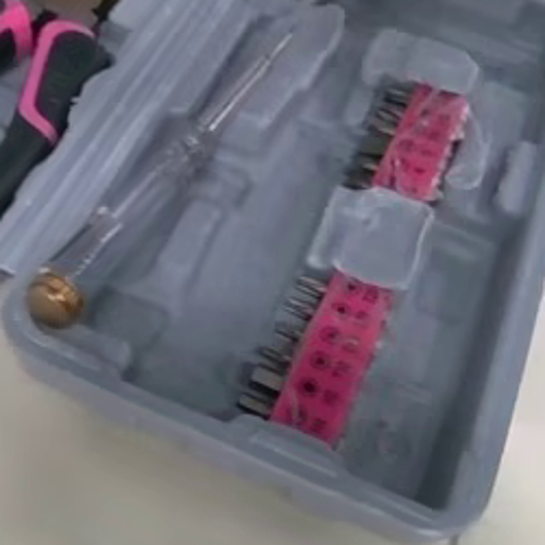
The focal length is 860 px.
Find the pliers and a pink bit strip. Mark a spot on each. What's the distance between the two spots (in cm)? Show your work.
Pliers: at (49, 25), depth ≈ 26.1 cm
Pink bit strip: at (413, 166), depth ≈ 24.5 cm
Gap in the image plane ≈ 11.5 cm
Depth gap = 26.1 − 24.5 = 1.6 cm
Distance = √(gap in the image plane² + depth gap²) = √(11.5² + 1.6²) = 11.6 cm
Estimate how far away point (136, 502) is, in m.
0.20
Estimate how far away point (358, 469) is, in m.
0.20
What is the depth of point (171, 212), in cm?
23.7
